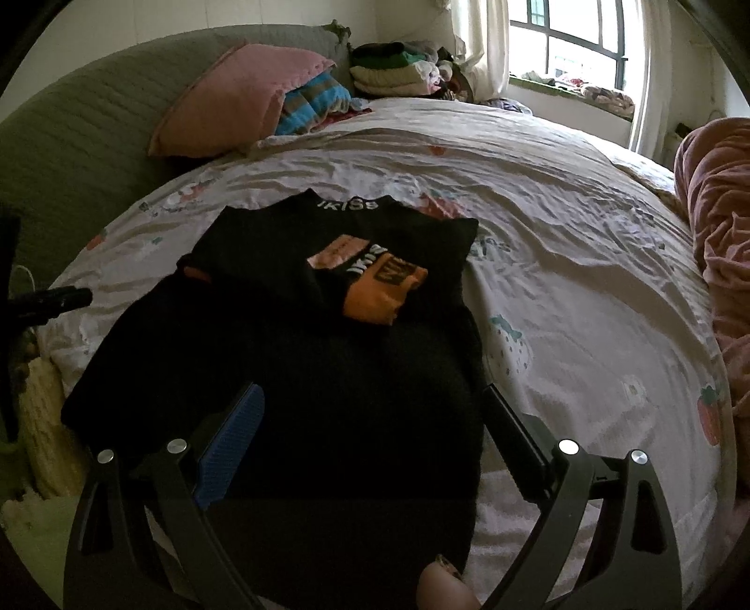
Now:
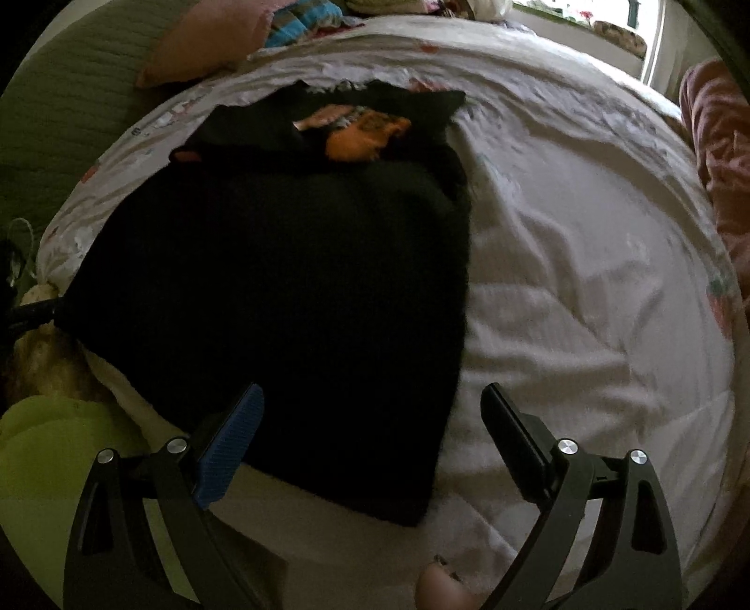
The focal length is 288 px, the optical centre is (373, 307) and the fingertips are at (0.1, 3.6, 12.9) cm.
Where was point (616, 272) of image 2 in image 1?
[612, 429]
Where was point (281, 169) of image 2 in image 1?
[298, 323]
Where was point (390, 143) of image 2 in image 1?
[407, 300]
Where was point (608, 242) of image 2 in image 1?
[608, 396]
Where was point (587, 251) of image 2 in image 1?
[588, 416]
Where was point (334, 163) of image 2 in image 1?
[351, 320]
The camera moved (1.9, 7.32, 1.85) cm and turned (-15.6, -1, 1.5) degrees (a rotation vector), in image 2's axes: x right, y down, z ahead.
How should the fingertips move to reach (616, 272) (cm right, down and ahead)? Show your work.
Match in image 1: (612, 429)
Lens distortion: too large to triangulate
Depth by eye: about 15.2 cm
Right of the camera: about 17.6 cm
Down from the camera: about -2.6 cm
From the fingertips = (right, down, depth) - fingertips = (17.6, -2.6, 15.2) - (0.1, 3.6, 12.9) = (17.5, -6.2, 2.3) cm
Would the fingertips close on that exact spot? no
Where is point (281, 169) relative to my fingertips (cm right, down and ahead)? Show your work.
Match in image 1: (298, 323)
Lens distortion: too large to triangulate
Depth by eye: about 23.1 cm
Right of the camera: about -8.3 cm
Down from the camera: about -12.6 cm
From the fingertips = (right, down, depth) - fingertips = (-8.3, -12.6, 23.1) - (0.1, 3.6, 12.9) = (-8.4, -16.2, 10.2) cm
Would the fingertips close on that exact spot? no
